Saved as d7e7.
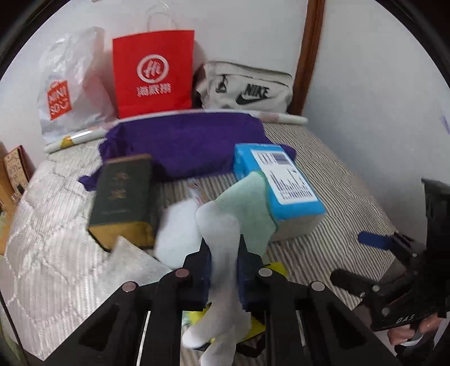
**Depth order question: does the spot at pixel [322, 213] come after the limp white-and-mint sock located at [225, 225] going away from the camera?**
yes

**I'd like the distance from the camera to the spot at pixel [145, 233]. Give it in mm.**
The spot at pixel [145, 233] lies at roughly 172 mm from the camera.

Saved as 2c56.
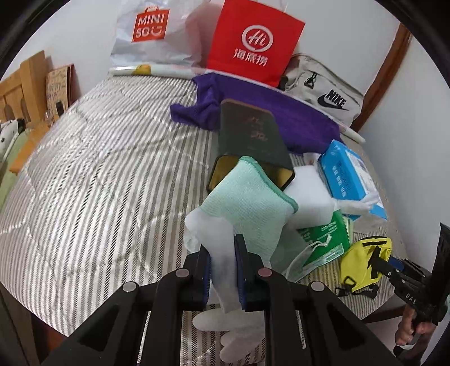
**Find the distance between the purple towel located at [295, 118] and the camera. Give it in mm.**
The purple towel located at [295, 118] is at a depth of 378 mm.

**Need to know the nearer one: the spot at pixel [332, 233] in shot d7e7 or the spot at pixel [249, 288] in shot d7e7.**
In the comparison between the spot at pixel [332, 233] in shot d7e7 and the spot at pixel [249, 288] in shot d7e7, the closer to the camera is the spot at pixel [249, 288] in shot d7e7.

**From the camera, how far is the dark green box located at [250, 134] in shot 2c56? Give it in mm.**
As far as I can tell, the dark green box located at [250, 134] in shot 2c56 is 166 mm from the camera.

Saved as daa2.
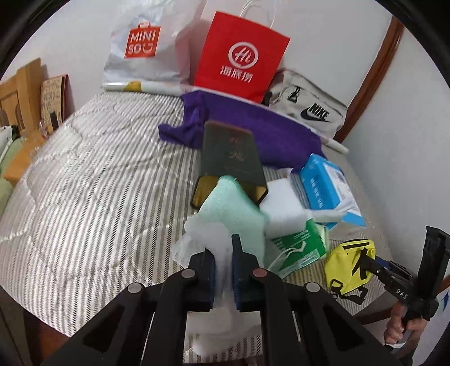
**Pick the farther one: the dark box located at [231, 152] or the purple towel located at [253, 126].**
Comparing the dark box located at [231, 152] with the purple towel located at [253, 126], the object at greater depth is the purple towel.

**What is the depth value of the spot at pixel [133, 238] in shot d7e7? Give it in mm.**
As far as I can tell, the spot at pixel [133, 238] in shot d7e7 is 172 mm from the camera.

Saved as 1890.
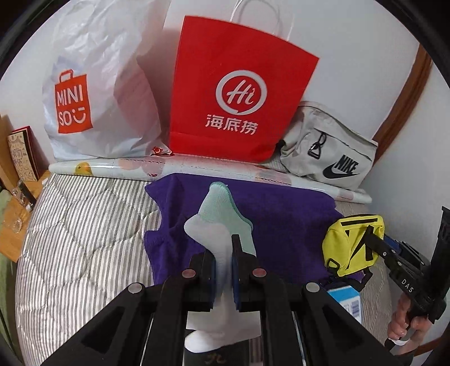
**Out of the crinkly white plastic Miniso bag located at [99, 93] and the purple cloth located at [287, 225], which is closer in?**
Depth-wise, of the crinkly white plastic Miniso bag located at [99, 93] and the purple cloth located at [287, 225], the nearer is the crinkly white plastic Miniso bag.

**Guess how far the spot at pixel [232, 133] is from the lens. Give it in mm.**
The distance between the lens and the spot at pixel [232, 133] is 314 mm.

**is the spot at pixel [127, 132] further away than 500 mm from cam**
no

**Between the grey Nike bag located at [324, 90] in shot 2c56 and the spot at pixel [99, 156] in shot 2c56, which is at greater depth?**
Between the grey Nike bag located at [324, 90] in shot 2c56 and the spot at pixel [99, 156] in shot 2c56, the one lying at greater depth is the grey Nike bag located at [324, 90] in shot 2c56.

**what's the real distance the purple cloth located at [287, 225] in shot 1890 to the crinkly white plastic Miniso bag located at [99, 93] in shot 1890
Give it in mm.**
Measured point to point, the purple cloth located at [287, 225] in shot 1890 and the crinkly white plastic Miniso bag located at [99, 93] in shot 1890 are 377 mm apart.

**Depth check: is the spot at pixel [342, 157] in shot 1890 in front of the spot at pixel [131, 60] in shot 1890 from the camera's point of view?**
no

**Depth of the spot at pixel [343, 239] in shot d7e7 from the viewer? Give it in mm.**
The spot at pixel [343, 239] in shot d7e7 lies at roughly 239 mm from the camera.

